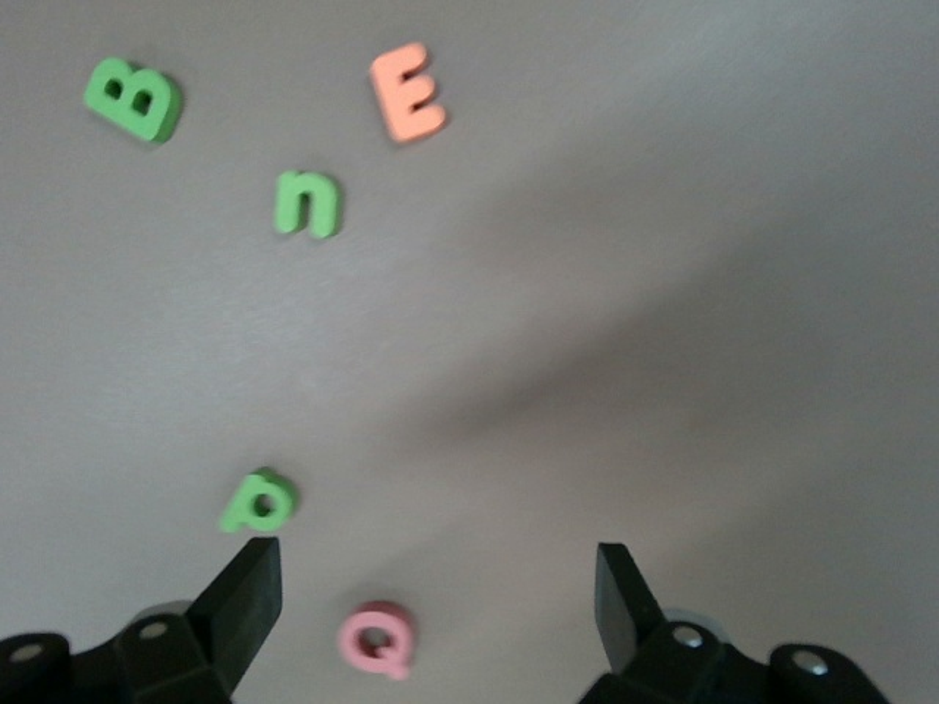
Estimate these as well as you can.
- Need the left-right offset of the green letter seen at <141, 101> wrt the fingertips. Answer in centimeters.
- Left 12.2 centimeters
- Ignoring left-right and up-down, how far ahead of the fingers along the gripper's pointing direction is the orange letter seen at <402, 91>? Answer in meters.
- 0.067 meters
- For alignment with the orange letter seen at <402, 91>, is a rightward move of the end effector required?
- No
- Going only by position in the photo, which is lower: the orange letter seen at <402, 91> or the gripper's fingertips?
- The gripper's fingertips
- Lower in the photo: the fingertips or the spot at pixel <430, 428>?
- The fingertips
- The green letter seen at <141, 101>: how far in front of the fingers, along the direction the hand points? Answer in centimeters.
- 7.4 centimeters
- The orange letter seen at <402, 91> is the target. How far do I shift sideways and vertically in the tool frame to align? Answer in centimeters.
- Left 1.7 centimeters, up 15.9 centimeters
